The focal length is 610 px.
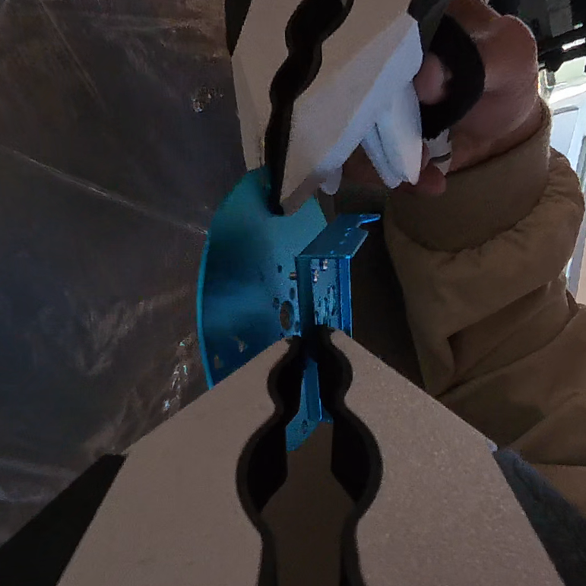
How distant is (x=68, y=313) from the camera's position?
0.195 metres

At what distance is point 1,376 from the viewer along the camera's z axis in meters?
0.173

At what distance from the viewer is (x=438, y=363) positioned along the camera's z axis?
0.401 metres

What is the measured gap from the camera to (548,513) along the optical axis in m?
0.079

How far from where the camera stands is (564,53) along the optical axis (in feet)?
7.673

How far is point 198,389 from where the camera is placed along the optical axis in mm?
240
